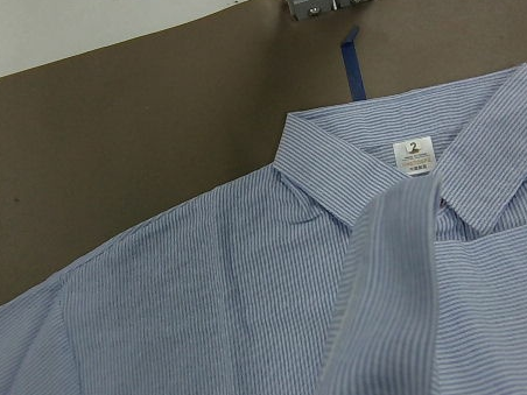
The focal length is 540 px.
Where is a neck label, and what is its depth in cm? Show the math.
Location: (415, 157)
Endpoints: (395, 161), (434, 152)
Span in the image = √((434 − 395)² + (161 − 152)²) = 40 px
Actual span ≈ 2.7 cm
Depth = focal length × actual span ÷ span in the image = 540 × 2.7 ÷ 40 = 36.5 cm
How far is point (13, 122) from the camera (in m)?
0.45
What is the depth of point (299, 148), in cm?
38.4
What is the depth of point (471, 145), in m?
0.36
